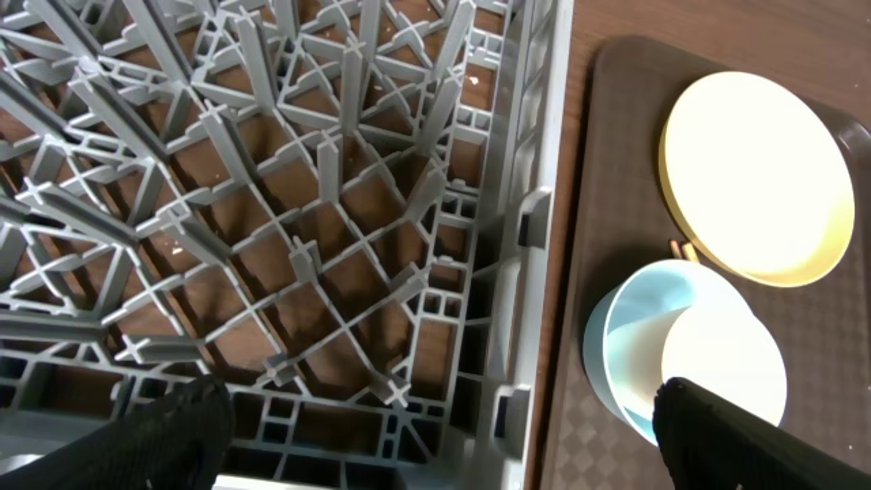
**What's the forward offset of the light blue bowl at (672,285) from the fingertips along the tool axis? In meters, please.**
Estimated 0.190 m.

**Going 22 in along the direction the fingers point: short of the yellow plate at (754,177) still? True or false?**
False.

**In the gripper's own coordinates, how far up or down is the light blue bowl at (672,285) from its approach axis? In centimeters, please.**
Go 8.6 cm down.

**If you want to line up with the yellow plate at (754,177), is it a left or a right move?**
It's right for the yellow plate at (754,177).

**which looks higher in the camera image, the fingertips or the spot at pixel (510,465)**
The fingertips are higher in the camera image.

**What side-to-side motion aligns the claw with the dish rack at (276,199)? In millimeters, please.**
I'd say 104 mm to the left.

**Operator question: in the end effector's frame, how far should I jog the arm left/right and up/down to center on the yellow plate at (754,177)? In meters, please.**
Go 0.271 m to the right and 0.041 m down.

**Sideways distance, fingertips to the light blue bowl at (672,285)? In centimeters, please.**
My estimate is 16.1 cm to the right.

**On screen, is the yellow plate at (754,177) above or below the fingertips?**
The yellow plate at (754,177) appears above the fingertips in the image.

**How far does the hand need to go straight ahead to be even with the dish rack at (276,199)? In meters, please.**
About 0.198 m.

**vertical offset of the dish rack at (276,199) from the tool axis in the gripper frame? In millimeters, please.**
The up/down move of the end effector in its own frame that lines it up with the dish rack at (276,199) is 27 mm down.

